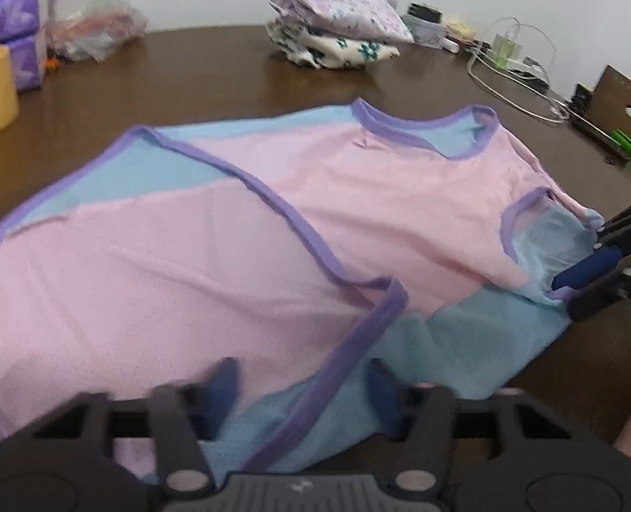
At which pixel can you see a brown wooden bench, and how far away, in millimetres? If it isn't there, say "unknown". (209, 70), 427 mm
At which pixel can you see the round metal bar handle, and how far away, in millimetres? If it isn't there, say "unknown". unknown
